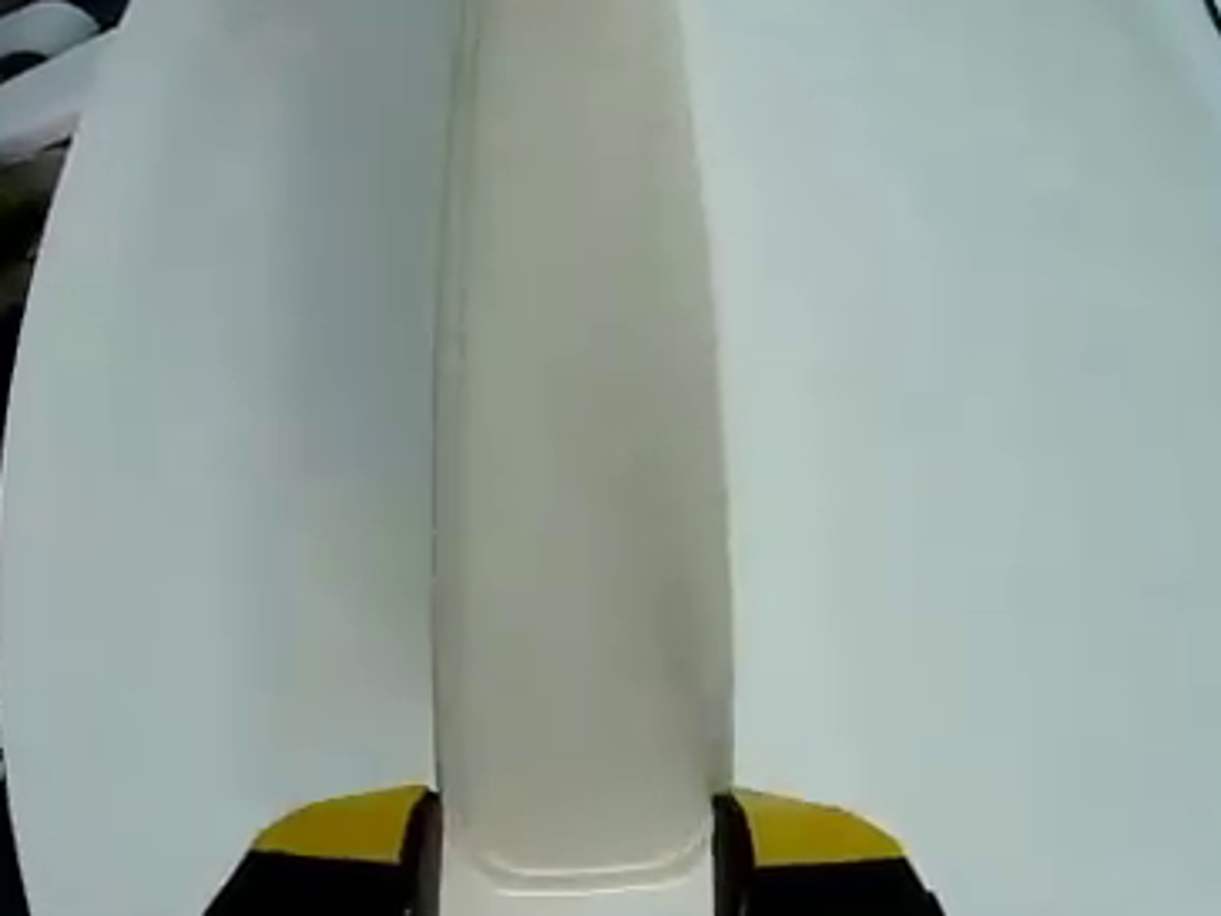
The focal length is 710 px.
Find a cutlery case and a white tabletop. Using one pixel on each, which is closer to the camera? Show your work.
Cutlery case: pixel (581, 397), depth ≈ 13.1 cm
White tabletop: pixel (994, 414), depth ≈ 16.9 cm
Compare the depths: 13.1 < 16.9
Answer: cutlery case
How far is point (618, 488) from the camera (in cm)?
12.8
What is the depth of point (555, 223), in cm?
13.6
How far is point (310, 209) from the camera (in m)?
0.170
